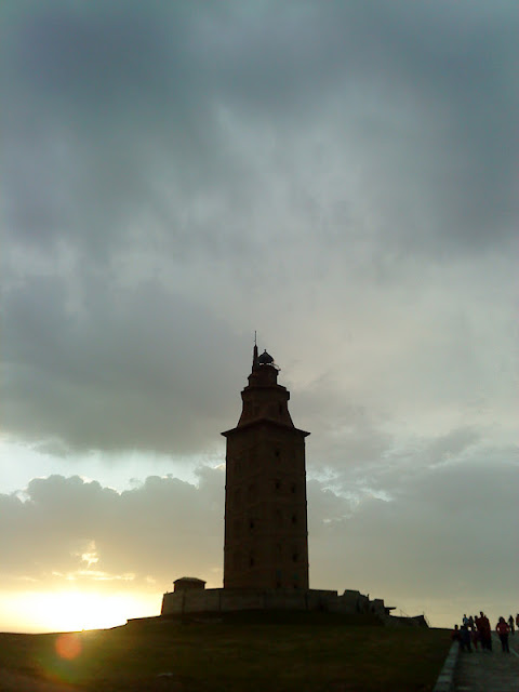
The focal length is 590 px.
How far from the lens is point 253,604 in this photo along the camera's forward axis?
173 ft

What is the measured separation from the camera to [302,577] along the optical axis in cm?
6234

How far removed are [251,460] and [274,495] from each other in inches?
201

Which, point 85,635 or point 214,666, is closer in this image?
point 214,666

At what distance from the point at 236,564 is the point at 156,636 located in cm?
2599

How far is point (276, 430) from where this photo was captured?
6800cm

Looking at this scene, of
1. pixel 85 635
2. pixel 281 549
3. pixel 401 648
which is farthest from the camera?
pixel 281 549

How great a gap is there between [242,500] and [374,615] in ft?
60.4

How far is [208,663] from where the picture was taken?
23281mm

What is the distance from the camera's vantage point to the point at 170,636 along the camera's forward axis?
37938mm

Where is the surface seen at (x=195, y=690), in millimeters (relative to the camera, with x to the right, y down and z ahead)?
(-1832, 9808, 16859)

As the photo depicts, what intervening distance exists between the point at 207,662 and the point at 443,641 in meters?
16.1

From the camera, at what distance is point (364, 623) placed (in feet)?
165

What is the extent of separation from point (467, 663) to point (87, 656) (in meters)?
15.6

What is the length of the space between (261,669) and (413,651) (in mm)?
9045

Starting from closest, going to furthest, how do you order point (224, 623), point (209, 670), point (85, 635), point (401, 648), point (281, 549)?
point (209, 670) < point (401, 648) < point (85, 635) < point (224, 623) < point (281, 549)

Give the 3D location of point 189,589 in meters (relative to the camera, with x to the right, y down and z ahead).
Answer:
(-6.64, 23.21, 56.34)

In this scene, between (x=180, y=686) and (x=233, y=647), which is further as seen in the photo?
(x=233, y=647)

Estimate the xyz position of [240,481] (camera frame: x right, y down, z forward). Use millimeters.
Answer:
(-2150, 15416, 67250)

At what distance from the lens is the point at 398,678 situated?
18250 mm

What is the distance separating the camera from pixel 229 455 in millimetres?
70500

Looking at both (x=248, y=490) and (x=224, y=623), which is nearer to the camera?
(x=224, y=623)

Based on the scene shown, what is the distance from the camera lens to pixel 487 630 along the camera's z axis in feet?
92.0
